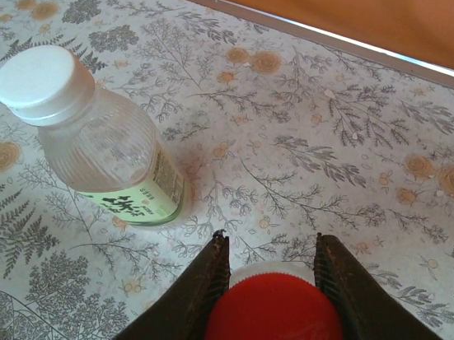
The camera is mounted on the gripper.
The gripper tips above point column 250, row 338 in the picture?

yes

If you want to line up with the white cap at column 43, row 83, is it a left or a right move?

left

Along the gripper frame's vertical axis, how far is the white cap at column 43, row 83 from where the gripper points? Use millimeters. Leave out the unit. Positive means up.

30

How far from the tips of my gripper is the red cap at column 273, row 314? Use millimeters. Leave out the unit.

28

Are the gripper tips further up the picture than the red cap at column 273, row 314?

yes

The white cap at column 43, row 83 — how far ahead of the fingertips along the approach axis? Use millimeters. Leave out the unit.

76

